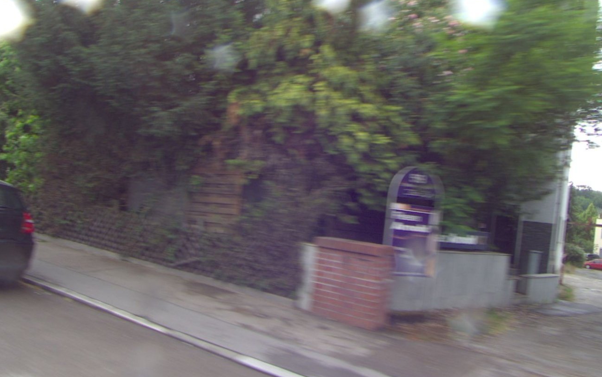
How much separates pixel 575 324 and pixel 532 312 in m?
1.23

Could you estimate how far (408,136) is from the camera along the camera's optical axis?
6917 mm

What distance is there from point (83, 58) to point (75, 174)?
5155 mm

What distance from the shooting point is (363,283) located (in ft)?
20.0

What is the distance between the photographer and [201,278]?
7647 millimetres

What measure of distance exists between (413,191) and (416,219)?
0.43 m

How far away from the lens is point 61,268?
7382mm

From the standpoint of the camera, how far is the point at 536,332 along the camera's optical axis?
815 cm

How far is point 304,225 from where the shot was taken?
670 centimetres

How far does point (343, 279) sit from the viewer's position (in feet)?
20.5

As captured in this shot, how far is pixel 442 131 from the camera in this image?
706 cm

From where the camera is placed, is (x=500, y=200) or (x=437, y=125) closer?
(x=437, y=125)

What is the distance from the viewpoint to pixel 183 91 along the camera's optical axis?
7695 millimetres

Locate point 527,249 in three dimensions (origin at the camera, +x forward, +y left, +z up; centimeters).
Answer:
(1518, -763, -196)

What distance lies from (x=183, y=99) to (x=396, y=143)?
354 centimetres

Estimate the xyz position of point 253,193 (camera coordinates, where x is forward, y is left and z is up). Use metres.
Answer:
(9.60, 0.98, -0.11)

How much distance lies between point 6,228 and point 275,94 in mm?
4021

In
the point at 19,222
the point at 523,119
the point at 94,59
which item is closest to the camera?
the point at 19,222

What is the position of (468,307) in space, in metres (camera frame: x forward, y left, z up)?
(10.03, -3.74, -2.56)

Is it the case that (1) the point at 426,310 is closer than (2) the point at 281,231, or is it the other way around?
(2) the point at 281,231

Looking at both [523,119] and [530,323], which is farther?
[530,323]

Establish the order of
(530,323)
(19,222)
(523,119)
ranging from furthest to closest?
(530,323)
(523,119)
(19,222)

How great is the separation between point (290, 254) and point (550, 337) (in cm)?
497
